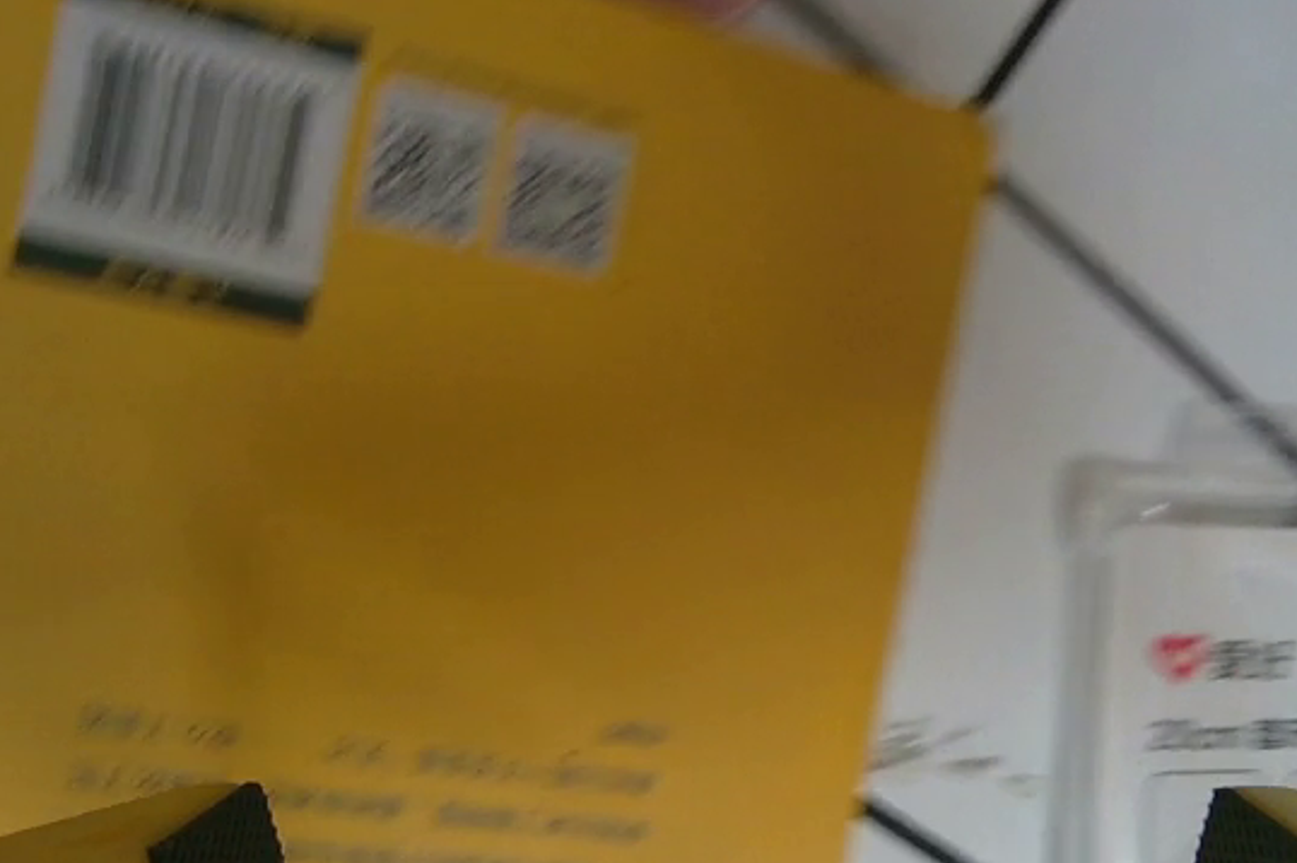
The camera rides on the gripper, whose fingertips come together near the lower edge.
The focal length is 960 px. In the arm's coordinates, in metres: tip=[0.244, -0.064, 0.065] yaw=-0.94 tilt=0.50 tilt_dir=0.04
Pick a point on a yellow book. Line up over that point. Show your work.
Yellow book: pixel (452, 324)
Going straight down, the gripper lands at: (643, 707)
Gap right in the picture ≈ -0.026 m
Gap up in the picture ≈ 0.054 m
Picture right, in the arm's axes = (cos(yaw), sin(yaw)) = (cos(-0.94), sin(-0.94)) = (0.590, -0.808)
Picture up, in the arm's axes = (-sin(yaw), cos(yaw)) = (0.808, 0.590)
Move = gap right * picture right + gap up * picture up = -0.026 * (0.590, -0.808) + 0.054 * (0.808, 0.590) = (0.028, 0.053) m
Target = tip + move = (0.244, -0.064) + (0.028, 0.053) = (0.272, -0.011) m
Length of the move = sqrt(0.028^2 + 0.053^2) = 0.060 m
Lined up before moving (within 0.02 m)? 0.060 >= 0.02, so no
